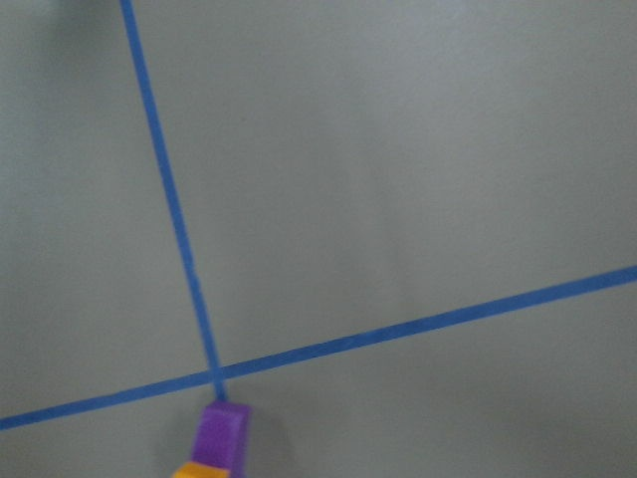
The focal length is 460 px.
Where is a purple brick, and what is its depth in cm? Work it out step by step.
Location: (220, 447)
Endpoints: (196, 436), (246, 441)
Span in the image = √((246 - 196)² + (441 - 436)²) = 50 px
True span ≈ 3.7 cm
Distance from the camera = focal length · true span / span in the image = 460 · 3.7 / 50 = 34.0 cm
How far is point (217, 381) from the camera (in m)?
0.361
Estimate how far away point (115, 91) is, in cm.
38.8
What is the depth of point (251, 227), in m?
0.359
